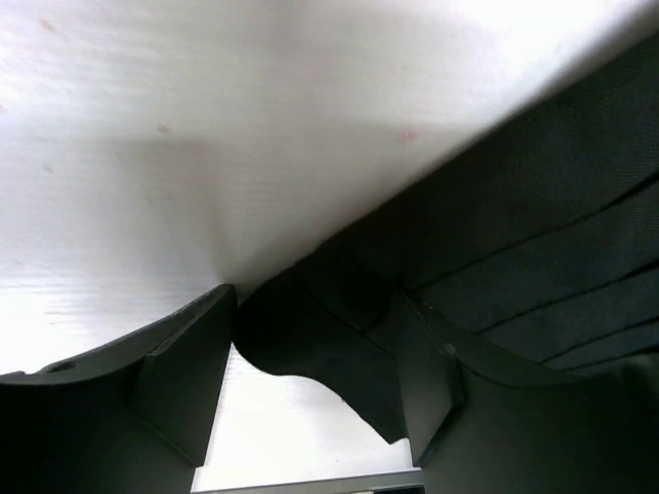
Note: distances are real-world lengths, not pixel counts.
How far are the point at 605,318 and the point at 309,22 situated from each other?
6.89 inches

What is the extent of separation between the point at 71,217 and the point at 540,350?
19.3 centimetres

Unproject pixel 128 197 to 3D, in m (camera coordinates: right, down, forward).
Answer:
(-0.055, -0.015, 0.110)

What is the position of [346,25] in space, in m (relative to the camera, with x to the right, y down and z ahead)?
(0.004, -0.050, 0.087)

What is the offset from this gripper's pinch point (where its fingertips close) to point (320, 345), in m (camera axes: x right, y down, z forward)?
(0.003, 0.021, 0.014)

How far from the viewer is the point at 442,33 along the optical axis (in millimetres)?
91

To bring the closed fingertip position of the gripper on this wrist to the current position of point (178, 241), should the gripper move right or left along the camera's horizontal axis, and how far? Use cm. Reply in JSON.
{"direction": "left", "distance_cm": 4.0}

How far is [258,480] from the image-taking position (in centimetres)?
29.5

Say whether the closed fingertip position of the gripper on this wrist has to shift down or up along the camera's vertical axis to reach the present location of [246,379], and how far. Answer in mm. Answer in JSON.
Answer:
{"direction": "down", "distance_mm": 42}

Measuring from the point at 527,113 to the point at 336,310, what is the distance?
89mm

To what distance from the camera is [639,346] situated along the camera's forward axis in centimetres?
19.3

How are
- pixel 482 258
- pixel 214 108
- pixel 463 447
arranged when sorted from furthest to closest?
pixel 482 258, pixel 214 108, pixel 463 447

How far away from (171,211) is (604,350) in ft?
0.662

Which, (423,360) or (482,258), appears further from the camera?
(482,258)

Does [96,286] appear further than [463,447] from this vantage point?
Yes

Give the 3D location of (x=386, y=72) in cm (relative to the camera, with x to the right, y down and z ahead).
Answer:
(1.4, -4.3, 9.6)

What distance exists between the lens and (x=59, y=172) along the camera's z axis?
0.102 m

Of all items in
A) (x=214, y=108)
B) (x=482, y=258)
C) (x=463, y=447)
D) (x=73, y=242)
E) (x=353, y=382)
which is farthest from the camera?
(x=353, y=382)

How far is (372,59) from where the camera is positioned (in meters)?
0.093

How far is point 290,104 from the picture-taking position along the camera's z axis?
0.098m

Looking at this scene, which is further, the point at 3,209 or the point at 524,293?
the point at 524,293

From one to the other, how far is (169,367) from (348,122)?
0.241 ft

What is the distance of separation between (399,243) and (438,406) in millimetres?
57

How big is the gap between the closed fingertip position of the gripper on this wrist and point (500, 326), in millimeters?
82

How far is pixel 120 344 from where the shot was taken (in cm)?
9.1

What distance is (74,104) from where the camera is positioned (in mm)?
91

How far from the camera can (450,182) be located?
0.397 feet
